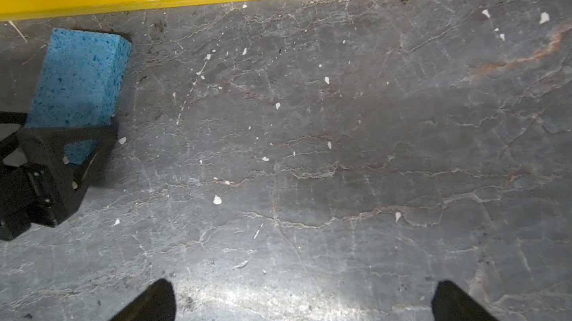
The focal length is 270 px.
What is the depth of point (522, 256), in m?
0.21
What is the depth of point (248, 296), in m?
0.23
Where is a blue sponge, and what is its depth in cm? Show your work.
Pixel: (85, 59)
Opposite edges: (41, 73), (118, 93)
Apparent size = sqrt((118 - 41)^2 + (93 - 73)^2) = 80 px
Actual size: about 7.6 cm
Distance from the camera = focal length * actual size / apparent size = 270 * 7.6 / 80 = 25.6 cm
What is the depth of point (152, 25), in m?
0.27
